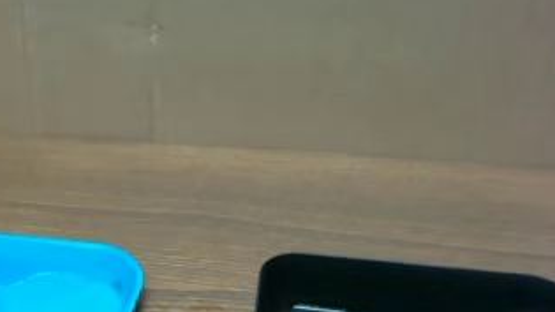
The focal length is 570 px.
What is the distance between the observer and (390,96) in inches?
24.28

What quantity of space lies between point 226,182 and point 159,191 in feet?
0.220

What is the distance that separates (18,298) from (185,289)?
0.388 ft

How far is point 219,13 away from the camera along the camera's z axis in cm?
58.6

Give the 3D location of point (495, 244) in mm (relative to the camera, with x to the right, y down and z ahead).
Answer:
(171, 71, 495)

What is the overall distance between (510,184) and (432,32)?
0.164m

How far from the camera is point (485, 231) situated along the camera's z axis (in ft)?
1.679

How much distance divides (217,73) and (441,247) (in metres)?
0.282

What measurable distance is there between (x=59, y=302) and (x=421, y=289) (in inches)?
9.45

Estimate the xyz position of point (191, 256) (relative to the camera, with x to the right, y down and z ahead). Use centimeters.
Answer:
(-6.8, 7.9, 44.3)

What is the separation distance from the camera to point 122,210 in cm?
49.8

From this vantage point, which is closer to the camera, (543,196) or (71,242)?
(71,242)

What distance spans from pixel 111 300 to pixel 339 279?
0.504ft

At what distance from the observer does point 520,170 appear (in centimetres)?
63.0

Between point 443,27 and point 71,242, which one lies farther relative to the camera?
point 443,27

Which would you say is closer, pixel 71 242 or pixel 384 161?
pixel 71 242

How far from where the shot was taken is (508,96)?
0.612 m

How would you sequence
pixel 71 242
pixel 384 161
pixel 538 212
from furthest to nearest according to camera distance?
pixel 384 161 → pixel 538 212 → pixel 71 242

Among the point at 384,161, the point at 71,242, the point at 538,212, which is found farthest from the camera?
the point at 384,161

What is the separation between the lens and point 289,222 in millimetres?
500

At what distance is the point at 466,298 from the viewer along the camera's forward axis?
0.382 m

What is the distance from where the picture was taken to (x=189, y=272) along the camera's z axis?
1.388 feet

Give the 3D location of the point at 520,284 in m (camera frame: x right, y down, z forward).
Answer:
(0.145, 0.079, 0.378)
